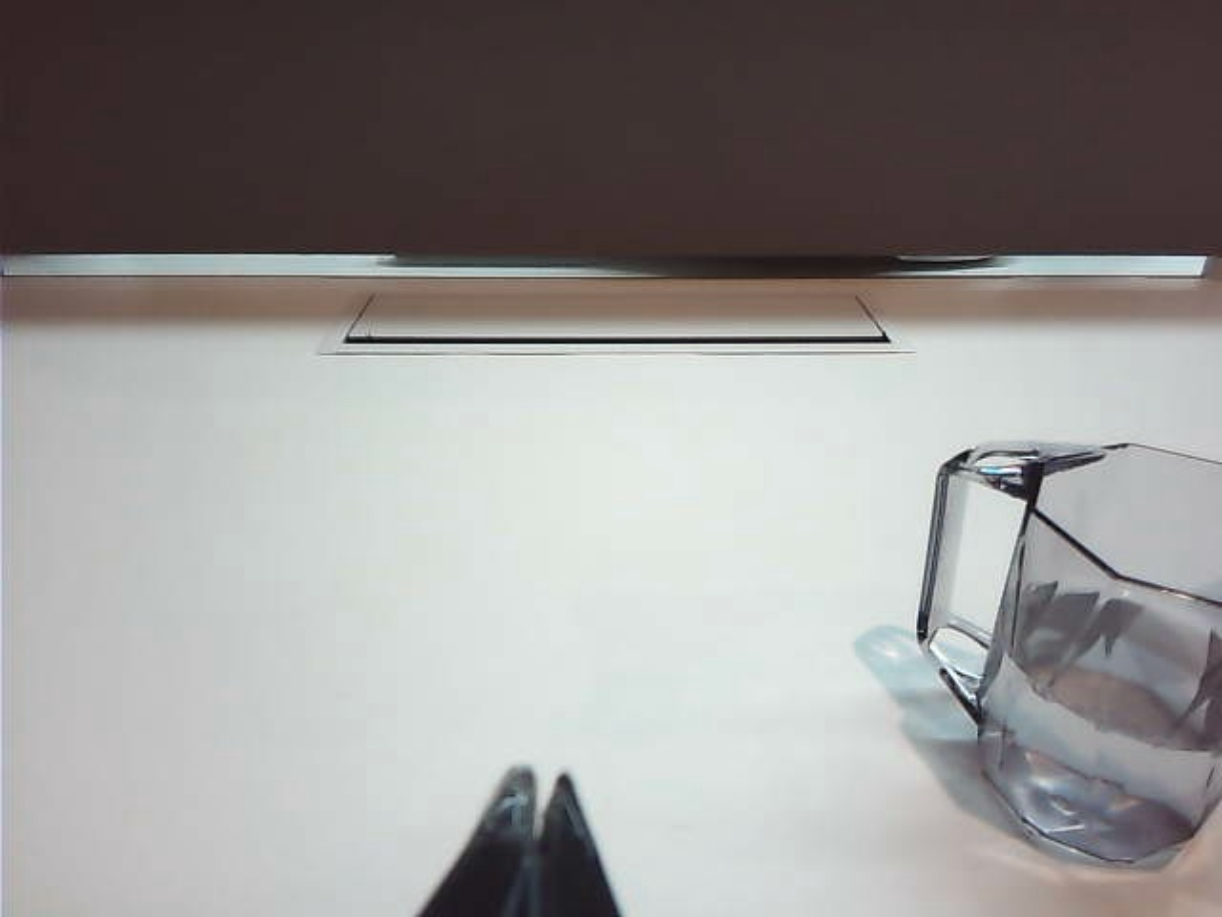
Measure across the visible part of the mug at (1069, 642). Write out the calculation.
Actual size ≈ 12.4 cm
Edge pixels: (1069, 446), (1069, 858)
Apparent size = 858 − 446 = 412 px
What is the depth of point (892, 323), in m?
0.63
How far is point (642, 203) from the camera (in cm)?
66.3
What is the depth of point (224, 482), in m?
0.44
